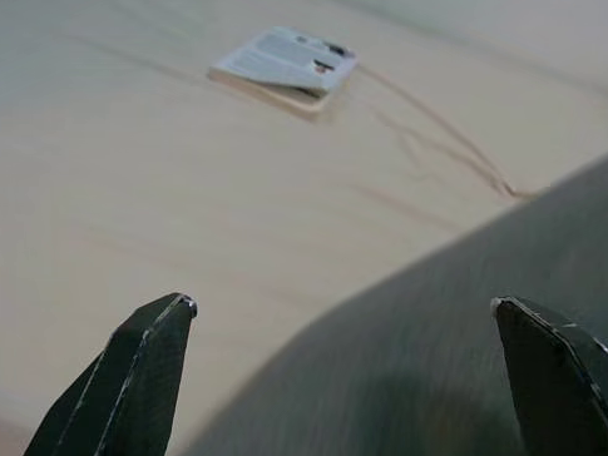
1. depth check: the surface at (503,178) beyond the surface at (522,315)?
yes
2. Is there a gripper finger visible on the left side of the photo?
Yes, there is.
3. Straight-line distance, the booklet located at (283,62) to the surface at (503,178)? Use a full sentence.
The distance of the booklet located at (283,62) from the surface at (503,178) is about 0.319 m.
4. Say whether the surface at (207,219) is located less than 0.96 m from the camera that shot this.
yes
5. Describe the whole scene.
A paperback book or booklet with printing on its cover lies on a wrinkled, pale cream surface that looks like a sheet. A large, blurry grey shape fills the lower right, and two dark gripper fingers reach in from the bottom corners.
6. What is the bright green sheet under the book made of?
The sheet isn't green; it's pale cream.
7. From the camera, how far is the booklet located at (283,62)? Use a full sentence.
From the lens, the booklet located at (283,62) is about 0.682 m away.
